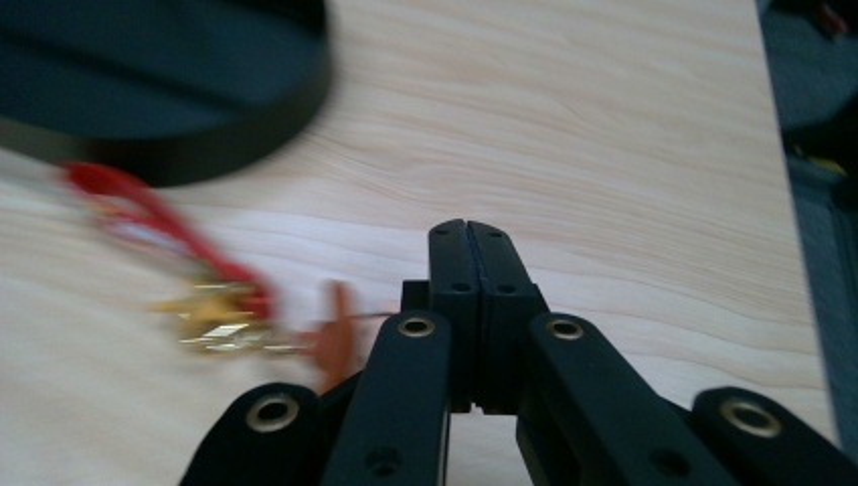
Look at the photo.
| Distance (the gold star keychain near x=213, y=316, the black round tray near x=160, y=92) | 13.2 centimeters |
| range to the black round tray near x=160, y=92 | 21.8 centimeters |
